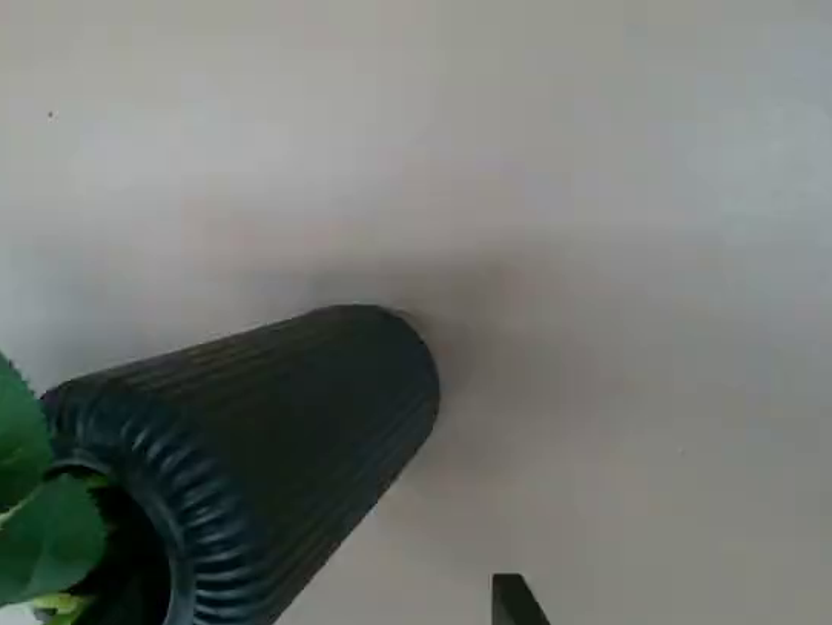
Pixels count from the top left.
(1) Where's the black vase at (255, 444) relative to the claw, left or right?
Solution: left
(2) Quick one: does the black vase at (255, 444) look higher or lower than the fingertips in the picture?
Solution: higher
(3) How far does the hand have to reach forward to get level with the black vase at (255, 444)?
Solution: roughly 0.9 cm
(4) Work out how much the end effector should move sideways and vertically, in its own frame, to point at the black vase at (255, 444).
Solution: 1.8 cm to the left, then 3.4 cm up
